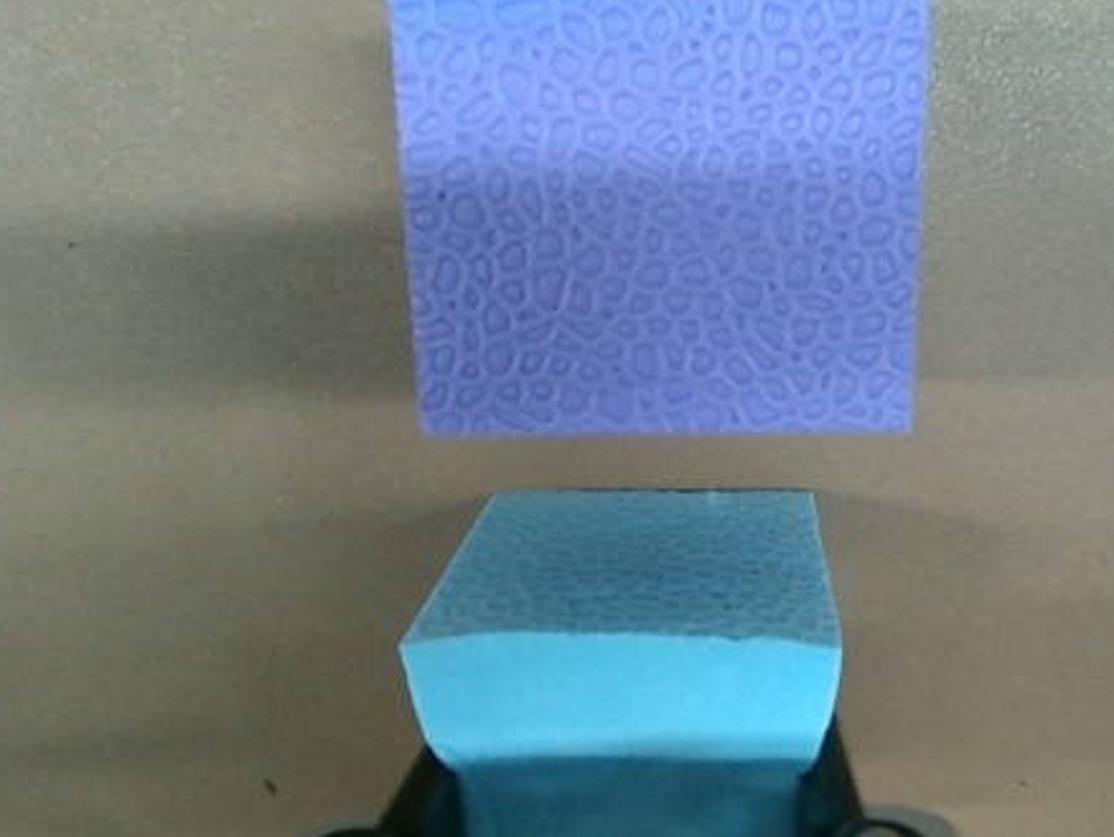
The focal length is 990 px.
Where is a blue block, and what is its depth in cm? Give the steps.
Position in the image: (624, 655)
Edges: (436, 751), (817, 751)
Apparent span = 817 - 436 = 381 px
Real span: about 5.2 cm
Depth = focal length * real span / apparent span = 990 * 5.2 / 381 = 13.5 cm
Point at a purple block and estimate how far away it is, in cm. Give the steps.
Position in the image: (662, 105)
Edges: (402, 171), (920, 167)
Apparent span = sqrt((920 - 402)^2 + (171 - 167)^2) = 518 px
Real span: about 6.0 cm
Depth = focal length * real span / apparent span = 990 * 6.0 / 518 = 11.5 cm
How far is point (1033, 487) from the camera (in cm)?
18.4
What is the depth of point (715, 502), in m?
0.18
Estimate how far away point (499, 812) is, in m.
0.14
